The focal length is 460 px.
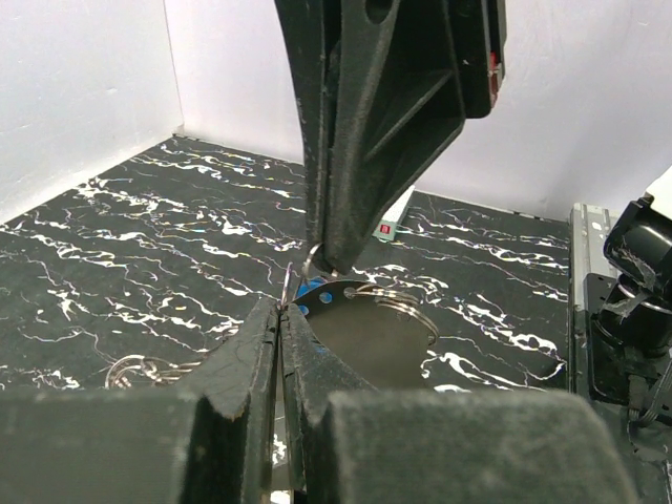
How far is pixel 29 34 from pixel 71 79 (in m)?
0.085

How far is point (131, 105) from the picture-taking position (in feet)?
2.524

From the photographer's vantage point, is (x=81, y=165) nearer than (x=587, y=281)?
No

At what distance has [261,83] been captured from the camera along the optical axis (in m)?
0.803

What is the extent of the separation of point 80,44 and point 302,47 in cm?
67.2

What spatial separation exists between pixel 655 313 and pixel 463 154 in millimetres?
380

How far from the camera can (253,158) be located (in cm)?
80.8

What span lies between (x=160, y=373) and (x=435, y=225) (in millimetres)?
427

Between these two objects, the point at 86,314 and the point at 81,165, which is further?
the point at 81,165

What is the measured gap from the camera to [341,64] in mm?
136

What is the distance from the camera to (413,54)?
0.160m

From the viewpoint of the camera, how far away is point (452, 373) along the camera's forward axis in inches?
17.32

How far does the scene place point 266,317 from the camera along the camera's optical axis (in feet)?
0.401

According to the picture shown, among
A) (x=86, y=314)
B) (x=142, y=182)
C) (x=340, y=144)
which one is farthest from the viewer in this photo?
(x=142, y=182)

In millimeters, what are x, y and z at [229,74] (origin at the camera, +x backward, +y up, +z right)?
(-816, 326, -195)

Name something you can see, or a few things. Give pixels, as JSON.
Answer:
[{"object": "thin metal wire ring", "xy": [286, 285]}, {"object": "split ring", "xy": [396, 305]}]

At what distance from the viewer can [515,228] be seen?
2.217ft

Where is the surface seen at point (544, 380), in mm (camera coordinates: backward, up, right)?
(-444, -120, 193)
